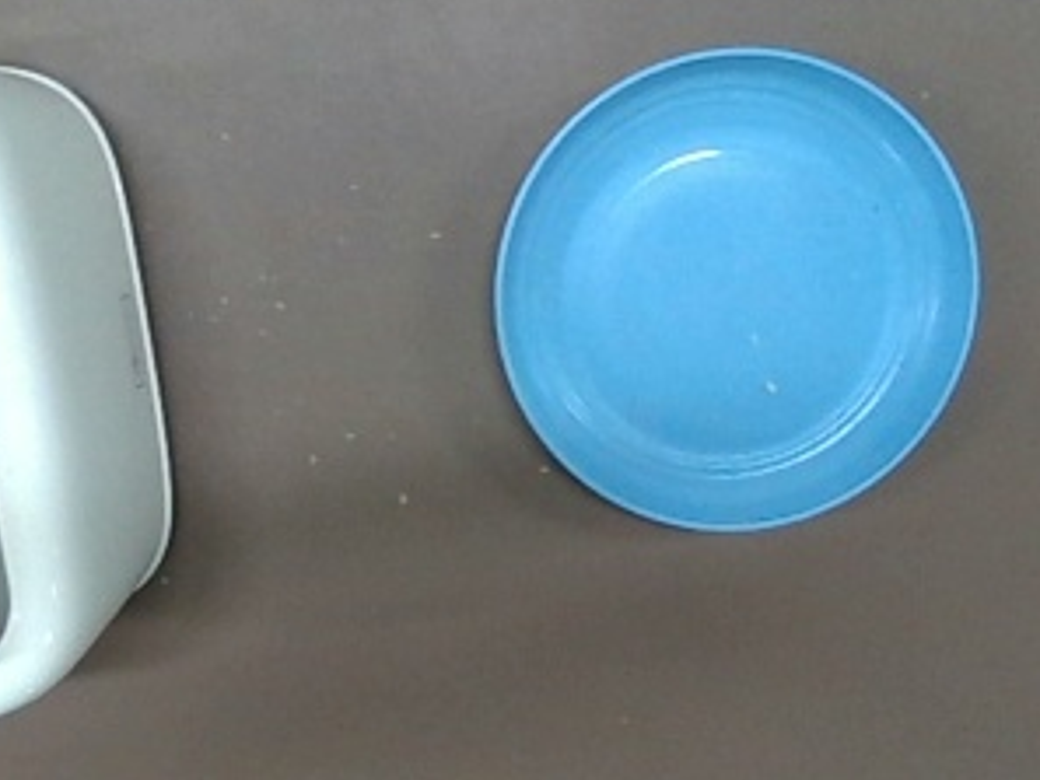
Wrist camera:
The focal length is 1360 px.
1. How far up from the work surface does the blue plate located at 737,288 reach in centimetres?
1.7 centimetres.
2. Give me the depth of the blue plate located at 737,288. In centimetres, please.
57.3 centimetres.
